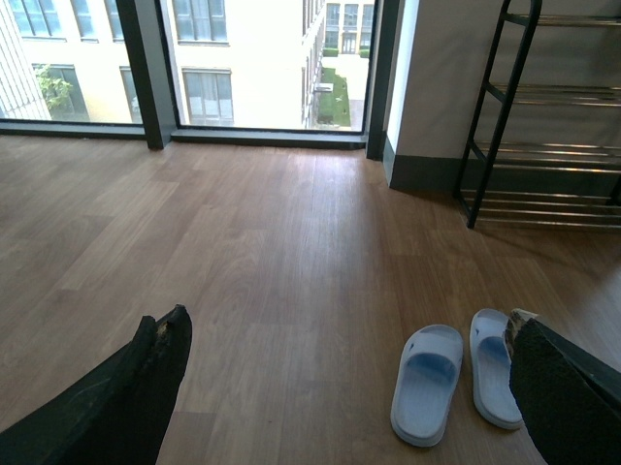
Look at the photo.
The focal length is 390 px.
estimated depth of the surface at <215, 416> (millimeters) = 587
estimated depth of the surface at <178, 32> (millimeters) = 1561
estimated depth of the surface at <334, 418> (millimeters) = 587
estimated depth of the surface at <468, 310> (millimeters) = 775
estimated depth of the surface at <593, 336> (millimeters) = 724
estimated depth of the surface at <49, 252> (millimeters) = 928
